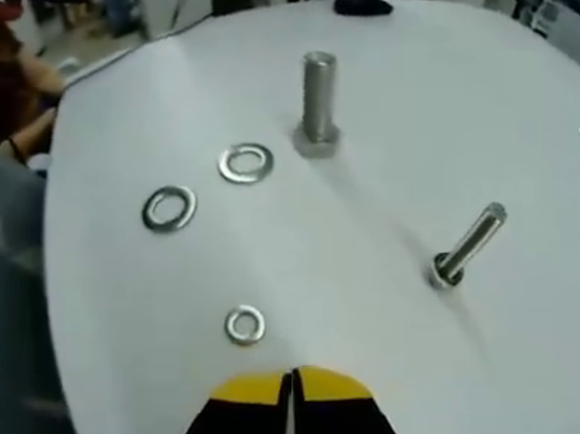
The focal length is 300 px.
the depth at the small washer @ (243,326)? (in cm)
Approximately 13.9 centimeters
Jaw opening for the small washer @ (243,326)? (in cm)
Approximately 1.9 centimeters
